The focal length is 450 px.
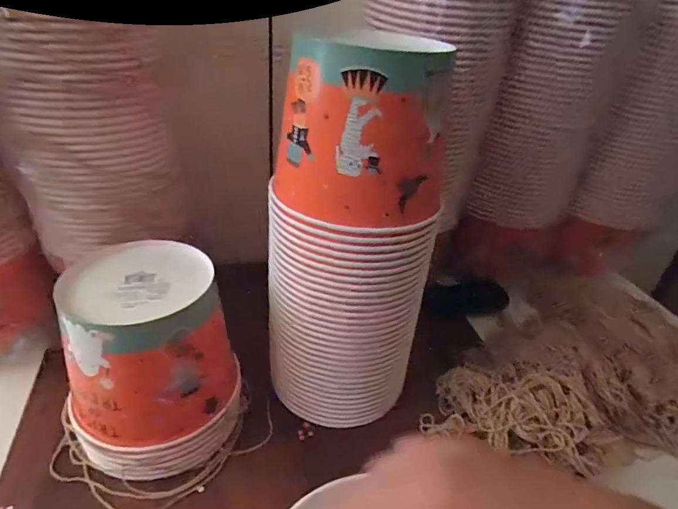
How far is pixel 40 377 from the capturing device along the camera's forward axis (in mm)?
524

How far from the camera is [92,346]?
36.1cm

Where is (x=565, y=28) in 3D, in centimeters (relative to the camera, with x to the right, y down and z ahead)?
(24.7, -24.7, 49.1)

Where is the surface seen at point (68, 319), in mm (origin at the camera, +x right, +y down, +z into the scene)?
(-218, 53, 362)

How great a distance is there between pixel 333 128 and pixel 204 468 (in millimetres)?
343

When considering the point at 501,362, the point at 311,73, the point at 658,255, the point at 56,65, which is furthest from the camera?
the point at 658,255

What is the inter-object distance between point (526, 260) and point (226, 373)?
461 millimetres

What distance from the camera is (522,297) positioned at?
67.8 cm

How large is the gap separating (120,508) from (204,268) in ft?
0.745

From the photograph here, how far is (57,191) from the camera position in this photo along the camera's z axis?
0.437 metres

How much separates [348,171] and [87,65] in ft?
0.860

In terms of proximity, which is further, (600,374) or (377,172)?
(600,374)

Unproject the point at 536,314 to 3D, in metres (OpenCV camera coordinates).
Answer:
(0.279, 0.084, 0.633)

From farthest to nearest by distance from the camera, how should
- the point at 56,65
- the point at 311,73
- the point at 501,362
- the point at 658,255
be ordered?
the point at 658,255, the point at 501,362, the point at 56,65, the point at 311,73

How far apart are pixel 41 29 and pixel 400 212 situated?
0.337 meters

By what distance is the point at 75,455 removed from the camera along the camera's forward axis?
0.440 metres

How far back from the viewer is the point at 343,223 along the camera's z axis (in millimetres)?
373

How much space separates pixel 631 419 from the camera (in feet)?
1.666

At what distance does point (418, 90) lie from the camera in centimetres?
32.5

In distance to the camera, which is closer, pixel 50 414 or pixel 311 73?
pixel 311 73

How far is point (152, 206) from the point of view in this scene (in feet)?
1.612

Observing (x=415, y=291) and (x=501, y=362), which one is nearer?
(x=415, y=291)

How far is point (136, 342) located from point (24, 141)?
0.720ft
